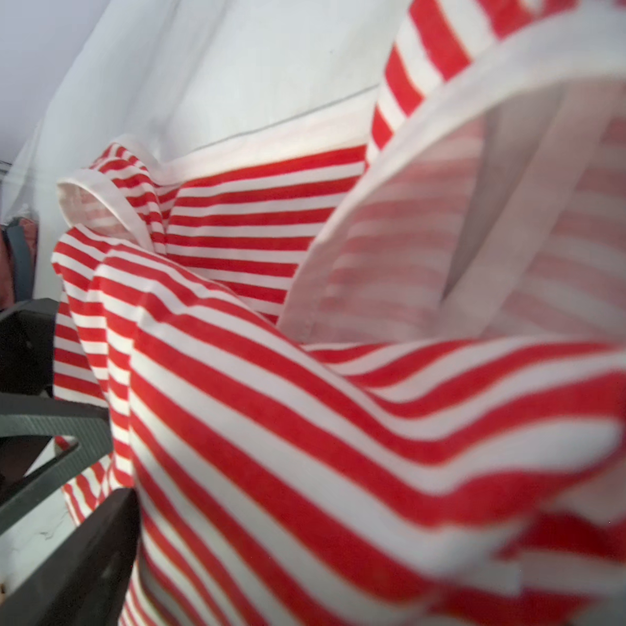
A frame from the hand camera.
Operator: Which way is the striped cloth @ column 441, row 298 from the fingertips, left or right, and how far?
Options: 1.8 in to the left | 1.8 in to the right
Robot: 1.8 in to the right
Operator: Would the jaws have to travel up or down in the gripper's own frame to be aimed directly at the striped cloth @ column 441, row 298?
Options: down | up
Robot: up
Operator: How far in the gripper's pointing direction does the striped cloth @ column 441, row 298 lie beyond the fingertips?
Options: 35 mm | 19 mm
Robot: 19 mm
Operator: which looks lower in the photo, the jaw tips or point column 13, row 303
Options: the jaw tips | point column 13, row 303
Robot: the jaw tips
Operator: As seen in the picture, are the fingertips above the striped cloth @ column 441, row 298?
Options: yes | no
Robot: no
